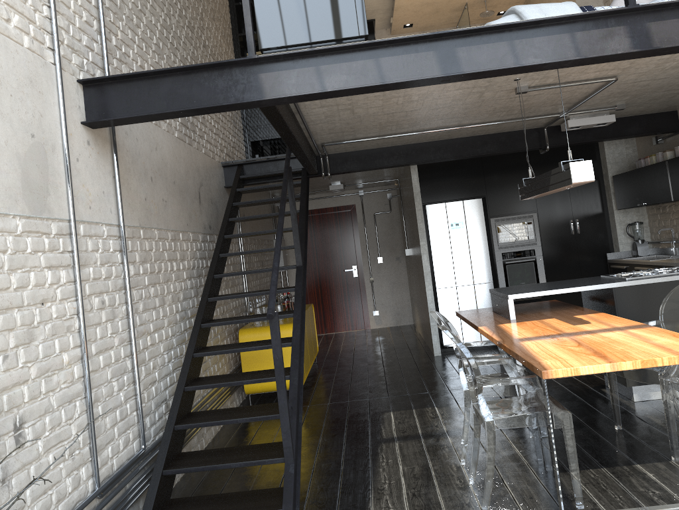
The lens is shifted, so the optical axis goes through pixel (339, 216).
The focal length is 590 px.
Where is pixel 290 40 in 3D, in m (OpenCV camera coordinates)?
(-0.27, -0.96, 3.22)

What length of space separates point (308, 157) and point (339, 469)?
103 inches

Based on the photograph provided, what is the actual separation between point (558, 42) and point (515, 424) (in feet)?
6.63

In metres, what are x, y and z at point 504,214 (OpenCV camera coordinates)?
(2.09, -0.03, 7.42)

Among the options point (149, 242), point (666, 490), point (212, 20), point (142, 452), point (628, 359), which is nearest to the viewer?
point (628, 359)

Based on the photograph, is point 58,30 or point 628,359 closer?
point 628,359

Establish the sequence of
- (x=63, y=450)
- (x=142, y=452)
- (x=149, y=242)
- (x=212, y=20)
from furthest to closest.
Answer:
(x=212, y=20)
(x=149, y=242)
(x=142, y=452)
(x=63, y=450)

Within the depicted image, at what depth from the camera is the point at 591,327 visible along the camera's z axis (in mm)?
3807

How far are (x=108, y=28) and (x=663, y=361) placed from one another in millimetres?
3644

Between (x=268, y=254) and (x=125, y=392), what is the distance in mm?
5475

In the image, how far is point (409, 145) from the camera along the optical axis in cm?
635

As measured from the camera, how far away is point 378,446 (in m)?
4.20

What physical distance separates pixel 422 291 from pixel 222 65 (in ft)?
17.1

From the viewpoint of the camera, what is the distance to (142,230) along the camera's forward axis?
12.6 feet

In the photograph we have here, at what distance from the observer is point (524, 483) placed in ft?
10.8

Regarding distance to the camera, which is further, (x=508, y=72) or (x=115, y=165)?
(x=115, y=165)

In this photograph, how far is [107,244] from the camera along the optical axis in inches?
130

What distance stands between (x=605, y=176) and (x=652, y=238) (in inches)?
36.3

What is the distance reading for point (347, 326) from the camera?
34.1ft

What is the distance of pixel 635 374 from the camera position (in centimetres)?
371

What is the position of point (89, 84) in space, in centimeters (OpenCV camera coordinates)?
(-137, -73, 322)

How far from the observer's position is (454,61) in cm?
315
